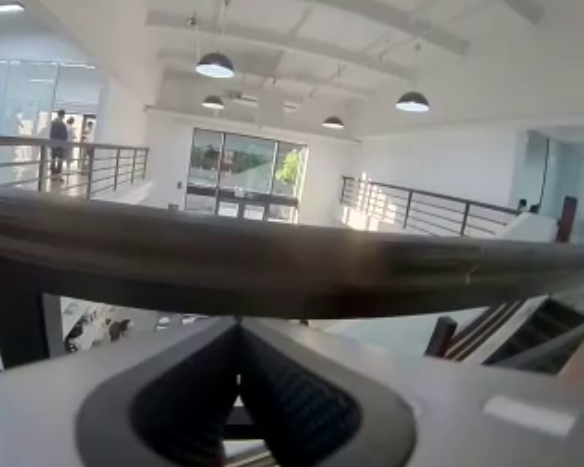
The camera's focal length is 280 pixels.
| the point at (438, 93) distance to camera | 357 cm |
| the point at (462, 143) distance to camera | 353 cm |
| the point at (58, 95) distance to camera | 271 cm |
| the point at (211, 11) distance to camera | 278 cm |
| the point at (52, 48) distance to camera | 231 cm |
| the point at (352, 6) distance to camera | 249 cm |
